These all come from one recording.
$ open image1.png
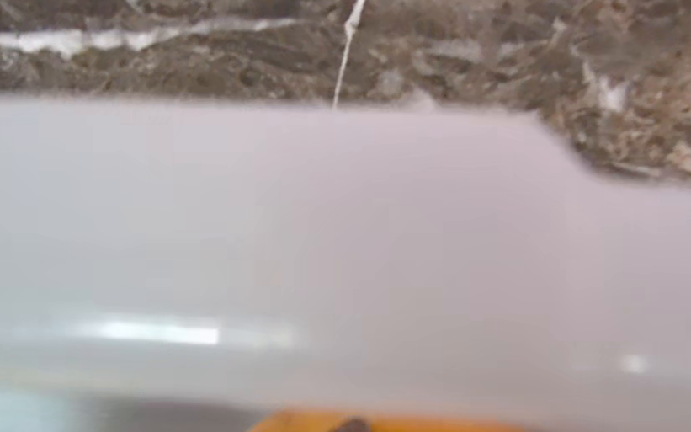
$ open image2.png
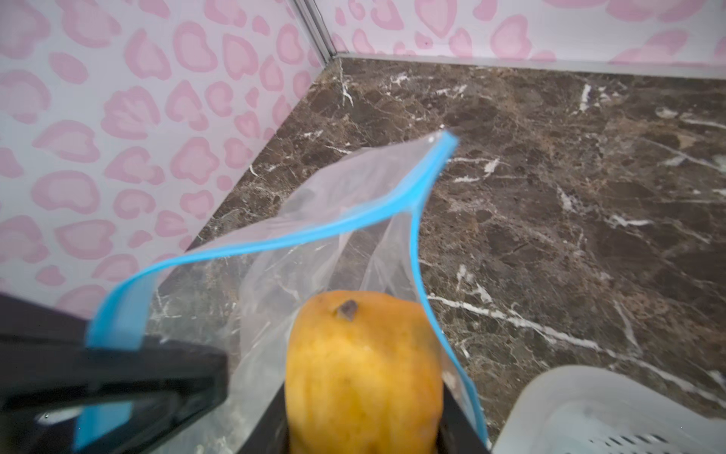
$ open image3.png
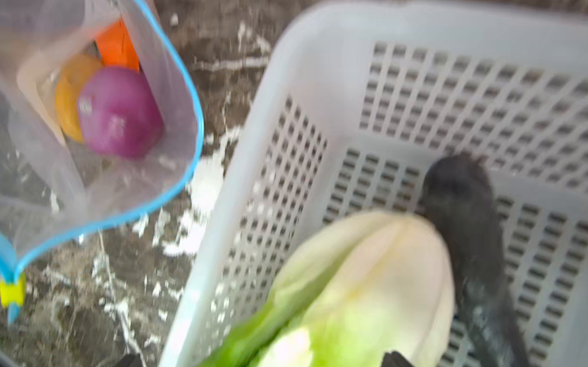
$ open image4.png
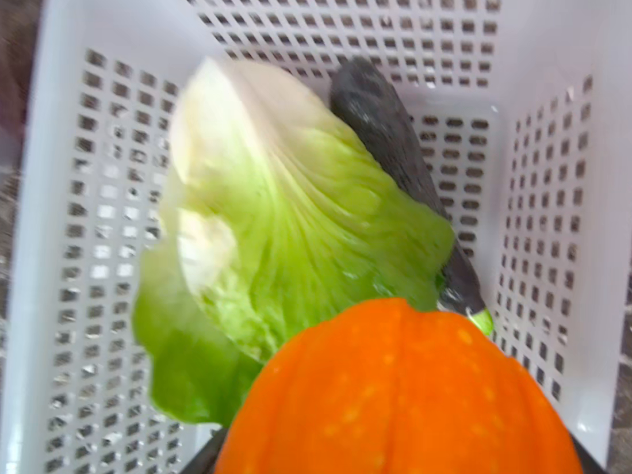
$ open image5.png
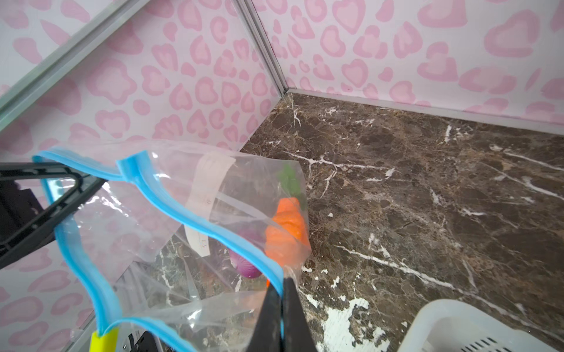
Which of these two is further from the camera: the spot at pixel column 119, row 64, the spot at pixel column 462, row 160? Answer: the spot at pixel column 119, row 64
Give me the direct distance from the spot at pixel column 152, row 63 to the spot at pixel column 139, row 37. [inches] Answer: 2.0 inches
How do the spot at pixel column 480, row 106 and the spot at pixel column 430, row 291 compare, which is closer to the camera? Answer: the spot at pixel column 430, row 291
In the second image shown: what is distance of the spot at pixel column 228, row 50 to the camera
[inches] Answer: 19.1 inches
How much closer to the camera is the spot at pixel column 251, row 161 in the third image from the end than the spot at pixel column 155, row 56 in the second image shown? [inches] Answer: 9.9 inches
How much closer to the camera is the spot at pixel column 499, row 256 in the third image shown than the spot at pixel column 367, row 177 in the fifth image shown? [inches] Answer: 8.6 inches
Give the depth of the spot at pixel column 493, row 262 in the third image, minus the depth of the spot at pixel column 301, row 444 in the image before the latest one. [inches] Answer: 5.0 inches
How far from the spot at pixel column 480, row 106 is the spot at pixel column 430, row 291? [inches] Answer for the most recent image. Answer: 13.8 inches
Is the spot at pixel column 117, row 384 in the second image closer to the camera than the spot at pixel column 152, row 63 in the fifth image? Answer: yes
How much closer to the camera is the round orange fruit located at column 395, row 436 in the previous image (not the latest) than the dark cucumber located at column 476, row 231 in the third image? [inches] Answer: 5.3 inches
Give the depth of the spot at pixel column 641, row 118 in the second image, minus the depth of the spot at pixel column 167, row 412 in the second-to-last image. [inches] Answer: 3.1 inches
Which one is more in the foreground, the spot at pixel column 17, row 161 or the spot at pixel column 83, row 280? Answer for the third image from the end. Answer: the spot at pixel column 83, row 280
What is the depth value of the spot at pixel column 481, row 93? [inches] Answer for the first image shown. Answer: 5.4 inches
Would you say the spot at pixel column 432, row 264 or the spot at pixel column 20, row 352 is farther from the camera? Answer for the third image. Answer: the spot at pixel column 20, row 352
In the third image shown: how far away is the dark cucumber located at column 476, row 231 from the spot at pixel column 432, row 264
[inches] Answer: 2.0 inches
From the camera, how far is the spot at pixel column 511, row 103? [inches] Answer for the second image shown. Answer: 13.3 inches
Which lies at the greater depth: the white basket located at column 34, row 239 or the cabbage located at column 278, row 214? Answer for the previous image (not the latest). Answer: the white basket
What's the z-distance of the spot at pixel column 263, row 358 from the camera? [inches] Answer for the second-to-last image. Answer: 6.7 inches
